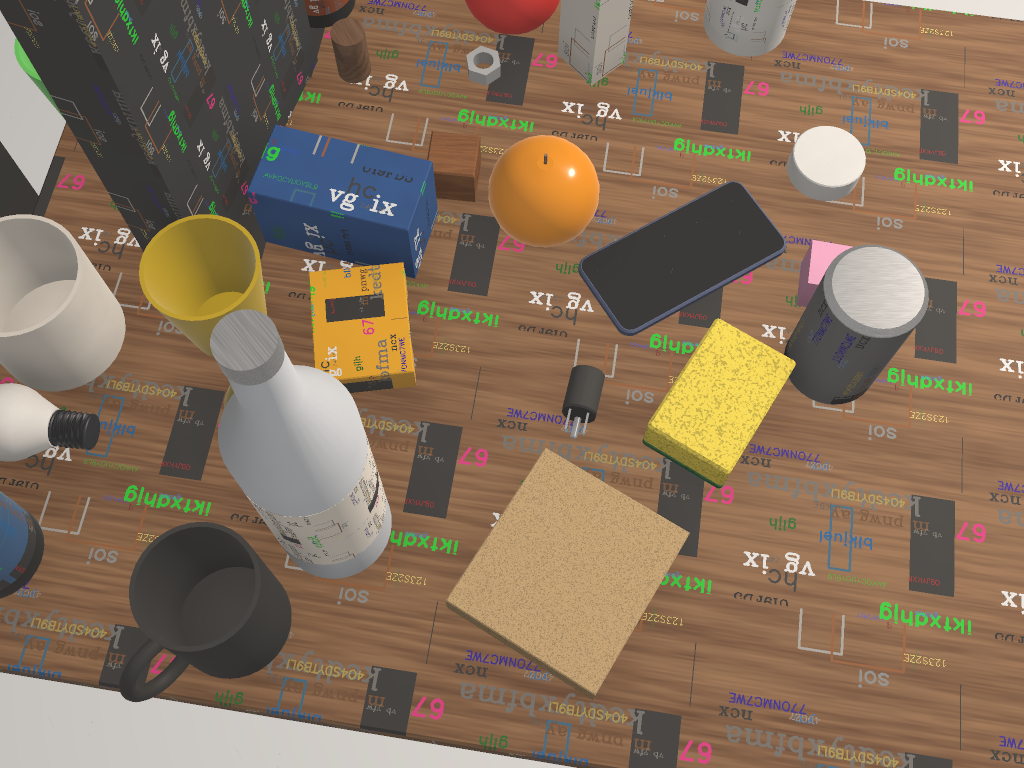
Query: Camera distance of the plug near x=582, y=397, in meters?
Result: ~0.789 m
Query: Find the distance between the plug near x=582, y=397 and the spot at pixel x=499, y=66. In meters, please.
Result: ~0.299 m
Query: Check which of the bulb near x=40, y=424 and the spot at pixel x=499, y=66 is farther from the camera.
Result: the spot at pixel x=499, y=66
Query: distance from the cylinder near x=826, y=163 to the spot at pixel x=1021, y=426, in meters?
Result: ~0.241 m
